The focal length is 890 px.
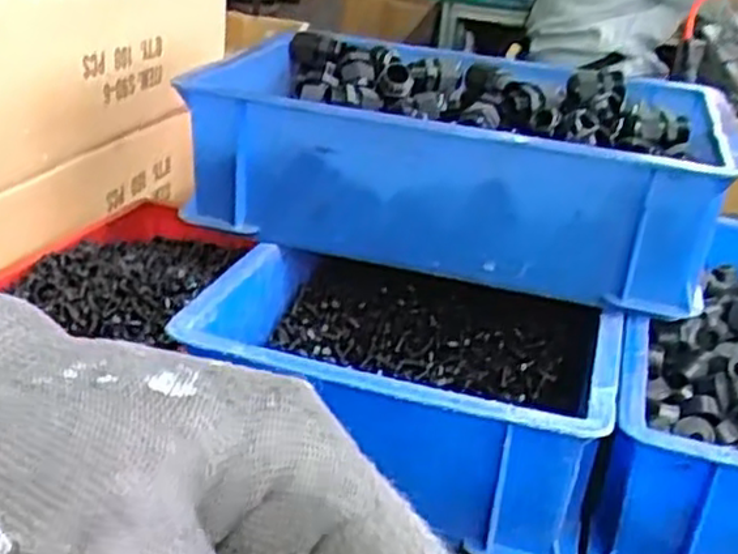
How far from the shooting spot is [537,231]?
45.2cm

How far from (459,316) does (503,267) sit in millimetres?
75

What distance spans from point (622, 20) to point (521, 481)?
5.723 feet

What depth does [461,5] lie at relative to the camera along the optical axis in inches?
104.82

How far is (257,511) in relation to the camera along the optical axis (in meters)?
0.151

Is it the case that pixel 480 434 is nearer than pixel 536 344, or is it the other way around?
pixel 480 434

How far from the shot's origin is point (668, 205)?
43.1 cm

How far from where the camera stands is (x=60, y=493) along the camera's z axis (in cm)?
13.3

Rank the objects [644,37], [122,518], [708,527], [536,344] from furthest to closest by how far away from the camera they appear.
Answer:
[644,37] > [536,344] > [708,527] > [122,518]

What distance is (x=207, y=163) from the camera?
487 millimetres

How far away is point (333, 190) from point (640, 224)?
15.8 cm

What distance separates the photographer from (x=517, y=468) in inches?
14.64

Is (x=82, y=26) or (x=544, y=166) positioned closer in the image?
(x=544, y=166)

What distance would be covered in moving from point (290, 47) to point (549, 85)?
0.578ft

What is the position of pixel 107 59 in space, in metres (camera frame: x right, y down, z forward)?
(-0.168, -0.140, 0.577)

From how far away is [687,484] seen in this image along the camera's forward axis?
35.9cm

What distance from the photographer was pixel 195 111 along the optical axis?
1.551ft

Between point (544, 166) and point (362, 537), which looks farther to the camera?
point (544, 166)

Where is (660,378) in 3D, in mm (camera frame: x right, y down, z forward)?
(149, 52, 450)

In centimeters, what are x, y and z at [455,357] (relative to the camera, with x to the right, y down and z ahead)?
(5.0, 4.6, 50.9)

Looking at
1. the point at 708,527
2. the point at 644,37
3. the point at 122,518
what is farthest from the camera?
the point at 644,37

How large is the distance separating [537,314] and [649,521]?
0.564 feet

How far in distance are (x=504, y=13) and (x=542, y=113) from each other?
212.9cm
